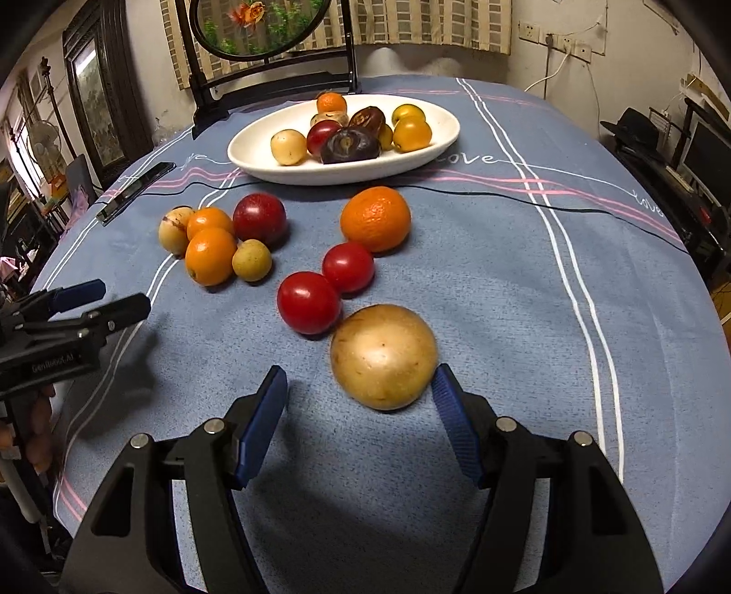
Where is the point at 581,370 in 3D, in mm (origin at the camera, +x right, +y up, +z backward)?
(116, -38, -111)

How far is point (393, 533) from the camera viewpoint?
0.275ft

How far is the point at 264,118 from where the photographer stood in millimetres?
307

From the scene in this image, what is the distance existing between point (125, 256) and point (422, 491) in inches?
12.98

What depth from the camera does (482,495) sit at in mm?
89

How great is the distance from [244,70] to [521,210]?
23.02 inches

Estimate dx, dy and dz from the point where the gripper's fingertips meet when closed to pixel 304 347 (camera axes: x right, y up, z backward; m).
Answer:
(-0.031, 0.011, -0.012)

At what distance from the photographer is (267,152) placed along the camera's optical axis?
28.8cm

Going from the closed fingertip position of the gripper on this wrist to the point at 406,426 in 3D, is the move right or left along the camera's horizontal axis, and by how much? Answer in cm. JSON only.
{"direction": "right", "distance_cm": 1.8}

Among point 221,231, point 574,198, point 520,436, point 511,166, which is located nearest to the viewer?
point 520,436

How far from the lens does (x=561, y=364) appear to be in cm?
11.6

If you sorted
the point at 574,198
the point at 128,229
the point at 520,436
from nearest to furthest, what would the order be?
the point at 520,436, the point at 574,198, the point at 128,229

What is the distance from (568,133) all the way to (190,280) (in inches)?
20.54

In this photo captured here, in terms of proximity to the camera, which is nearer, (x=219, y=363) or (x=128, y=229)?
(x=219, y=363)

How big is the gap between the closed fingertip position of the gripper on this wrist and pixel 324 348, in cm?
2.5

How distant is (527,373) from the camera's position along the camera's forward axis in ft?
0.384

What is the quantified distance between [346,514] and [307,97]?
662mm

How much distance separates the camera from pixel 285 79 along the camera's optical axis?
1.399 feet

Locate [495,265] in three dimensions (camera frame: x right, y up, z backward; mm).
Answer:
(83, 20, -159)

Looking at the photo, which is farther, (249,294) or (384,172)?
(384,172)

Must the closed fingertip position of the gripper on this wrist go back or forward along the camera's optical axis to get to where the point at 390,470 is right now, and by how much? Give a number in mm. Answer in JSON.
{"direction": "back", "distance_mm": 28}

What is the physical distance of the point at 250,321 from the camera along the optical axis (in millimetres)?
154

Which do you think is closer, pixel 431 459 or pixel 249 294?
pixel 431 459

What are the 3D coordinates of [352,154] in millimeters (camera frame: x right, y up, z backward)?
(-8, 110, -196)

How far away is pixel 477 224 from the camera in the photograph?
0.183 metres

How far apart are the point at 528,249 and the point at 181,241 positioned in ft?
0.852

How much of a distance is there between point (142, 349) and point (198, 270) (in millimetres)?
72
